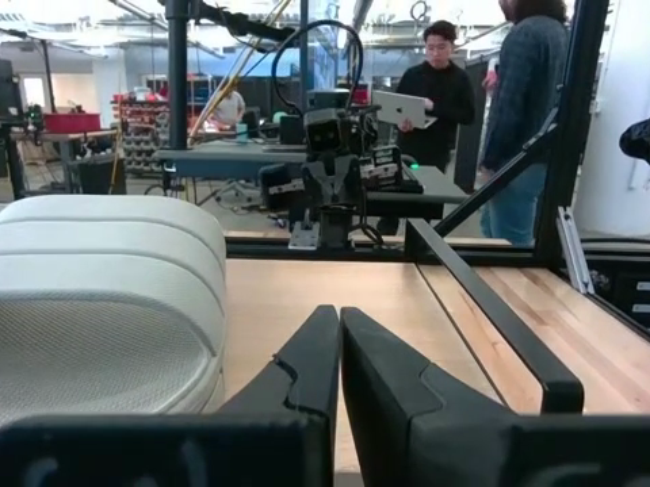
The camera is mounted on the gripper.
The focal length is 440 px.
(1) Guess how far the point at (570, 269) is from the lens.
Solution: about 731 millimeters
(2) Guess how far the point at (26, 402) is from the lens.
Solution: about 139 millimeters
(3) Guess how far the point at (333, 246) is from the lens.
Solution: about 784 millimeters
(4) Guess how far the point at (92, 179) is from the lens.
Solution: about 3908 millimeters
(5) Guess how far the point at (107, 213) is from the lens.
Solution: about 181 millimeters
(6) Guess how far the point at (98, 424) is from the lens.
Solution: about 33 millimeters
